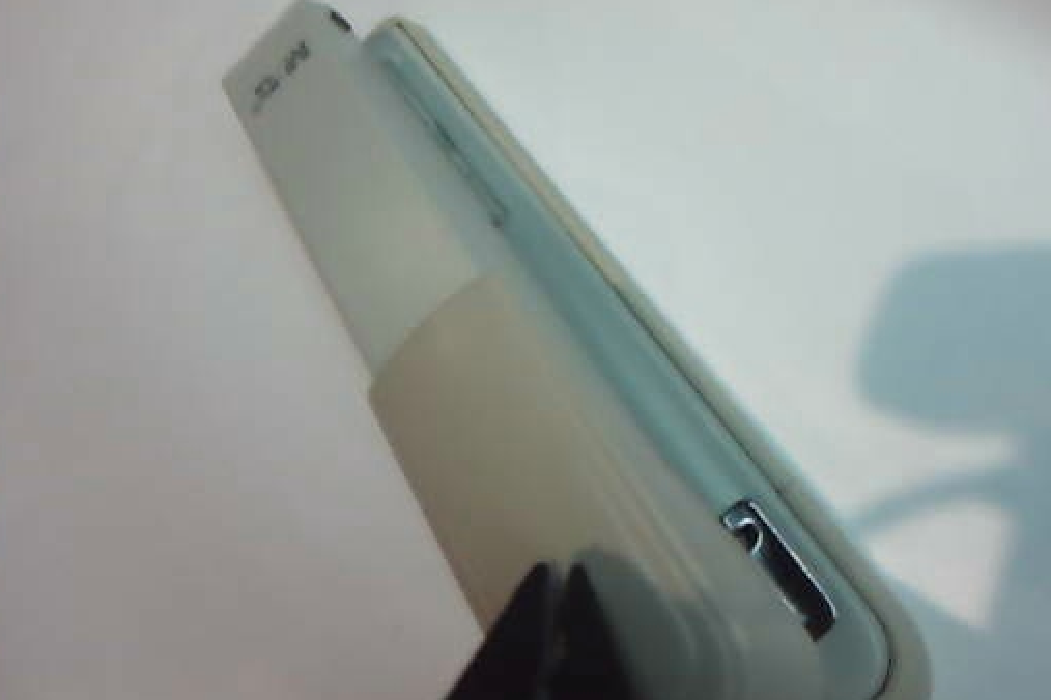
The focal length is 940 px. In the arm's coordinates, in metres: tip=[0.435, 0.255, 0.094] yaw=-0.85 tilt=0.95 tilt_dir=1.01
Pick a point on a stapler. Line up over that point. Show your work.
Stapler: at (575, 435)
Where the gripper would land: (589, 589)
Offset right in the picture: about -0.005 m
Offset up in the picture: about 0.016 m
Picture right, in the arm's axes = (cos(yaw), sin(yaw)) = (cos(-0.85), sin(-0.85)) = (0.660, -0.751)
Picture up, in the arm's axes = (-sin(yaw), cos(yaw)) = (0.751, 0.660)
Move = offset right * picture right + offset up * picture up = -0.005 * (0.660, -0.751) + 0.016 * (0.751, 0.660) = (0.009, 0.014) m
Goal = tip + move = (0.435, 0.255) + (0.009, 0.014) = (0.444, 0.269) m
Distance to move = sqrt(0.009^2 + 0.014^2) = 0.017 m
Lined up before the move (within 0.02 m)? 0.017 < 0.02, so yes
